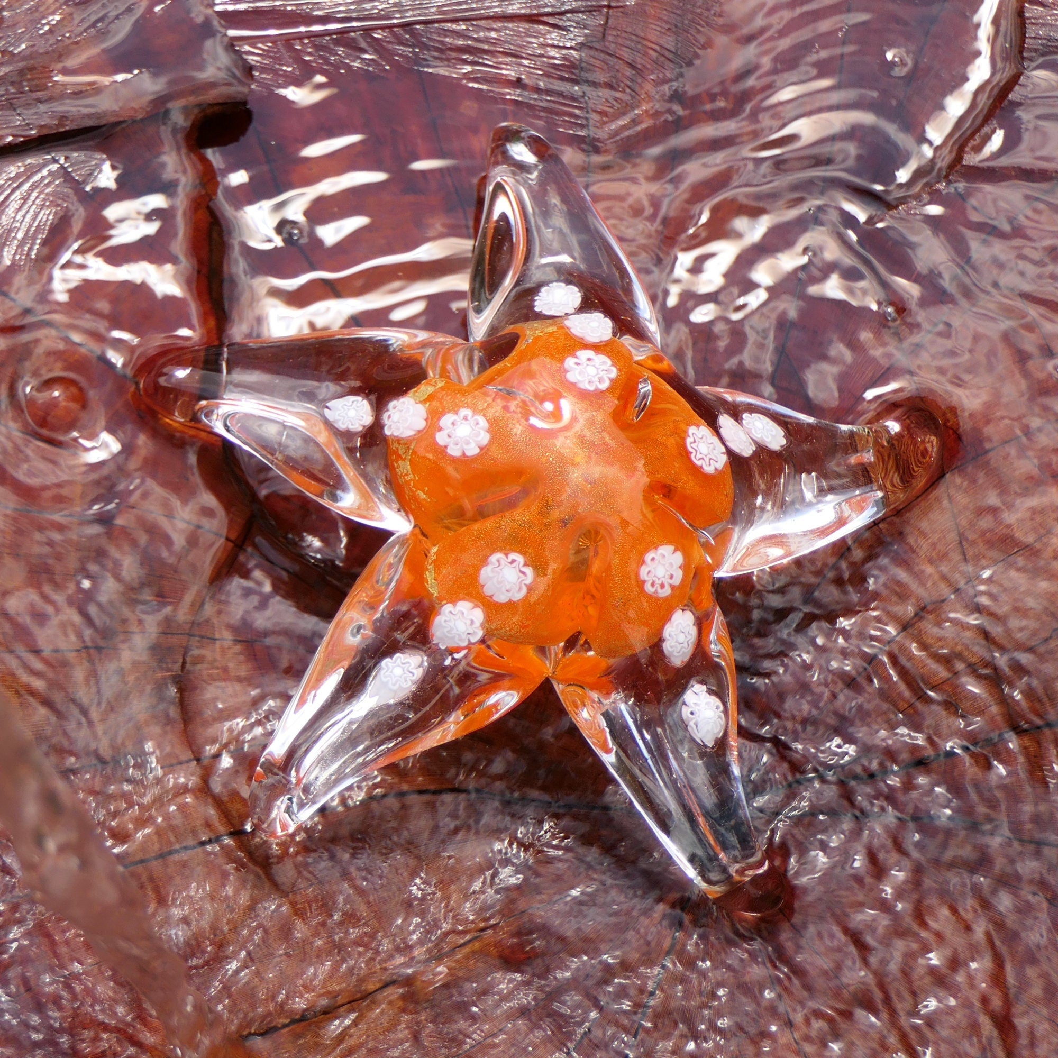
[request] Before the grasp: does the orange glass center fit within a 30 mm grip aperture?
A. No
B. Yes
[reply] A
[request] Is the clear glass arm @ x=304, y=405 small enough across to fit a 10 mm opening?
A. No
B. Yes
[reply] A
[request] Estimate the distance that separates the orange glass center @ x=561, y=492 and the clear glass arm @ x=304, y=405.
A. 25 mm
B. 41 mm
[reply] B
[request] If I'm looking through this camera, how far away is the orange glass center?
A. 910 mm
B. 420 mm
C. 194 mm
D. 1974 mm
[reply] C
